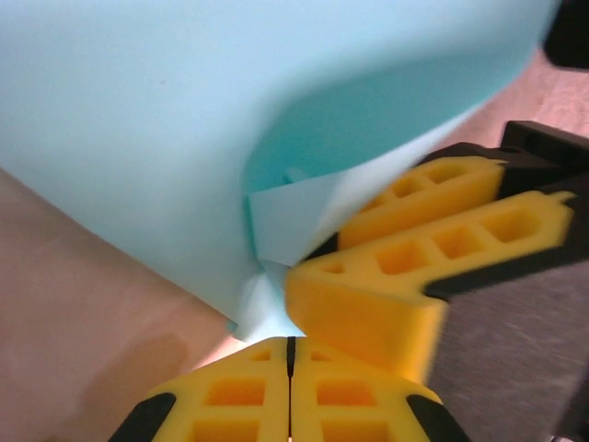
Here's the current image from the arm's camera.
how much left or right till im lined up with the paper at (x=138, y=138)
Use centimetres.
3.4 centimetres left.

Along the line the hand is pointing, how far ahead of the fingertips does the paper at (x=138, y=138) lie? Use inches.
I'd say 0.4 inches.

